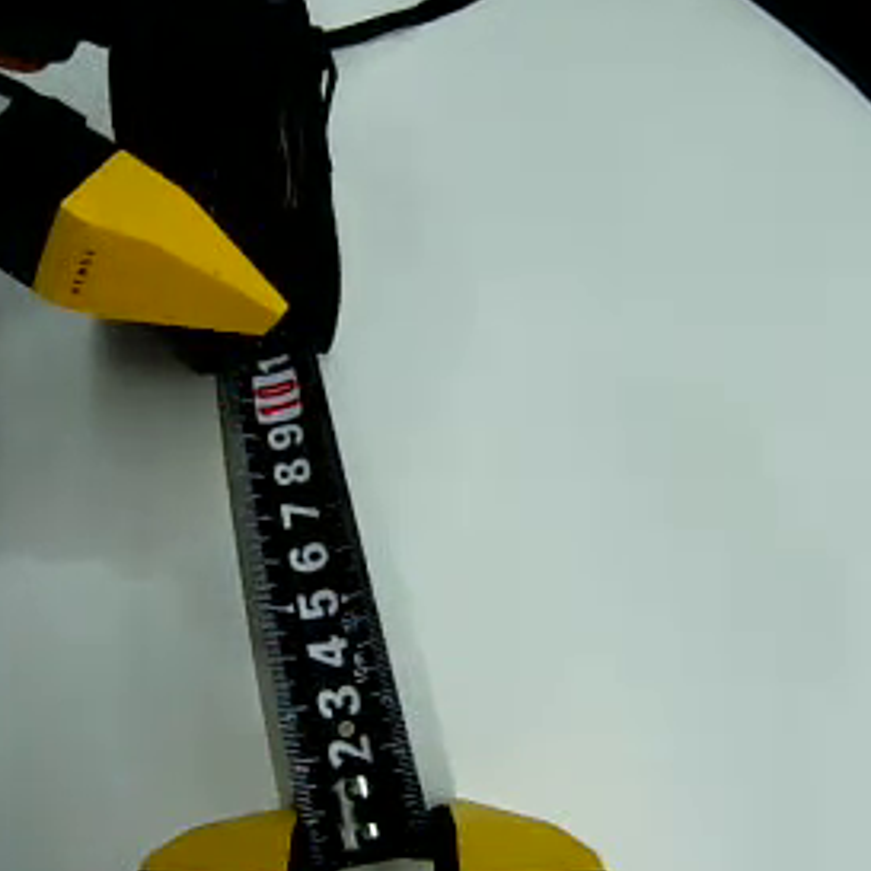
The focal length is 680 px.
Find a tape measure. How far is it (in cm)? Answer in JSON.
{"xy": [320, 649], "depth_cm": 11.8}
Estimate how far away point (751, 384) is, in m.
0.164
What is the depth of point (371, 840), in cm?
10.5
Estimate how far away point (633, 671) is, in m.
0.136
